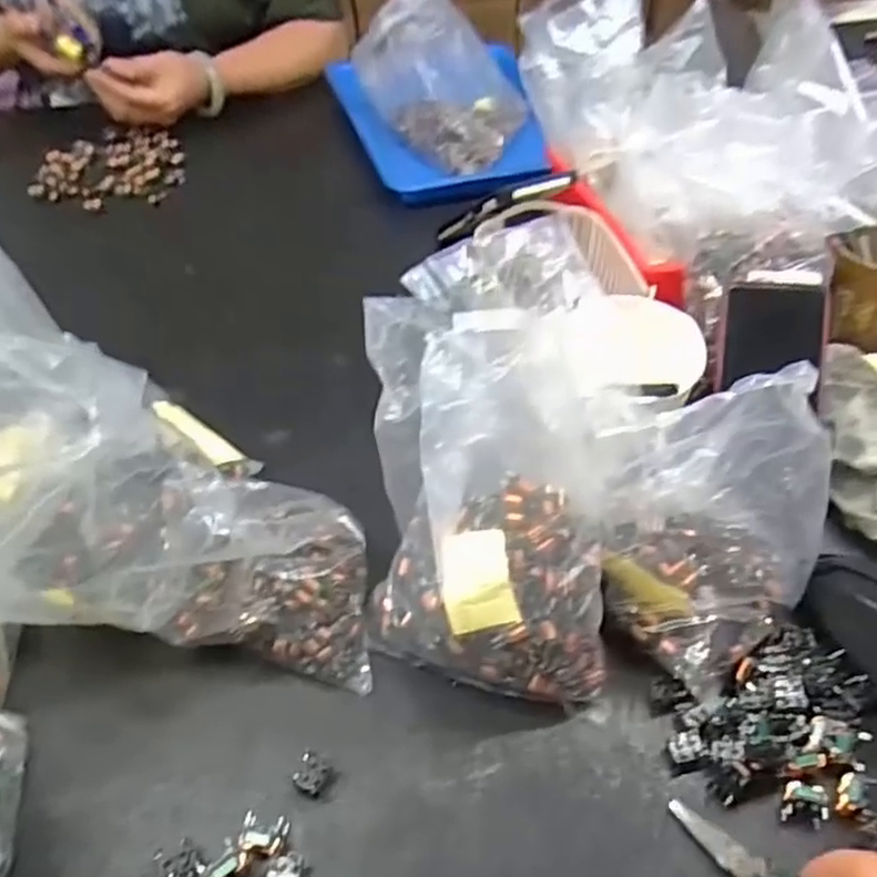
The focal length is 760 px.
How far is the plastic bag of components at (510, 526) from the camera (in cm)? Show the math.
Endpoints: (494, 309), (494, 692)
Physical size ≈ 23.1 cm
Size in pixels = 692 − 309 = 383 px
Depth = focal length × physical size / size in pixels = 760 × 23.1 / 383 = 45.8 cm
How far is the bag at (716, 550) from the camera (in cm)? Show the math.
Endpoints: (716, 394), (716, 692)
Physical size ≈ 17.7 cm
Size in pixels = 692 − 394 = 298 px
Depth = focal length × physical size / size in pixels = 760 × 17.7 / 298 = 45.1 cm
